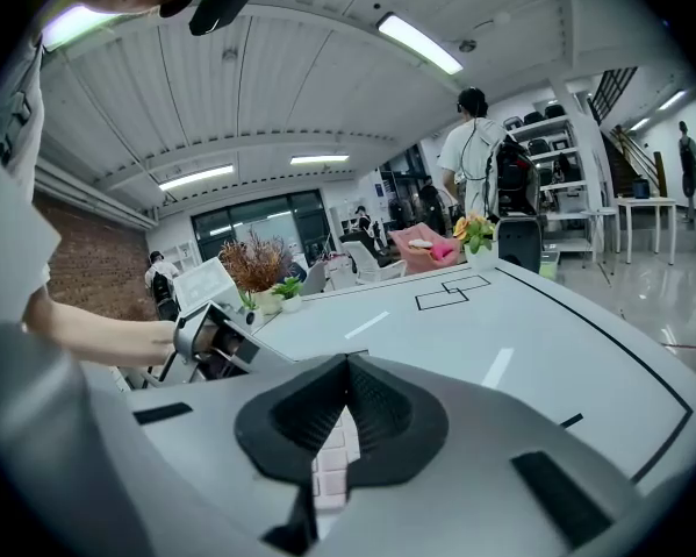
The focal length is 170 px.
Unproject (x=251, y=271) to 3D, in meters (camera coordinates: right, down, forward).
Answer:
(-0.280, -0.018, 0.471)

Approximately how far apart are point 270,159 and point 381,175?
119.40 inches

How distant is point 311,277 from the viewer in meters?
1.660

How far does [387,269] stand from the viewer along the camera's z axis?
165.1 centimetres

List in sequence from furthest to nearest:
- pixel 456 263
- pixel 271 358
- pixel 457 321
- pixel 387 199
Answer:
1. pixel 387 199
2. pixel 456 263
3. pixel 457 321
4. pixel 271 358

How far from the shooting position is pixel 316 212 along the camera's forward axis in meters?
4.466

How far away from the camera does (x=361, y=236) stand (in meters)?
2.225

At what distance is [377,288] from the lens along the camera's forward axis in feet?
1.655

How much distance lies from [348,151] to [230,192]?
114.65 inches

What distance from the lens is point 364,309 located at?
402 mm

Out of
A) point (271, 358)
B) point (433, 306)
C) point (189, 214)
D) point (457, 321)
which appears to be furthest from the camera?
point (189, 214)

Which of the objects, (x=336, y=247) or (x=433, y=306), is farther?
(x=336, y=247)

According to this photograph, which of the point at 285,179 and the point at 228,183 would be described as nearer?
the point at 228,183

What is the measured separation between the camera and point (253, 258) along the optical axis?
1.528ft

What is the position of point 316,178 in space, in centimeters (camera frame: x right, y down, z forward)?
(-83.5, -263.5, 418.0)

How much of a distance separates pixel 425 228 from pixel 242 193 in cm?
404.6

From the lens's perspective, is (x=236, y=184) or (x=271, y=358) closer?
(x=271, y=358)

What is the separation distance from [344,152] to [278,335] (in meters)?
4.307

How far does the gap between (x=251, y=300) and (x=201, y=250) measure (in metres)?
4.403

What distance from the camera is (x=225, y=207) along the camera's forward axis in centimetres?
354.4

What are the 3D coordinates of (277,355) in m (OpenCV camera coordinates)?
(-0.069, 0.076, 0.158)

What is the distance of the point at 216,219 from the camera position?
3.507 m

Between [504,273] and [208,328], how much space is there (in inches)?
21.09
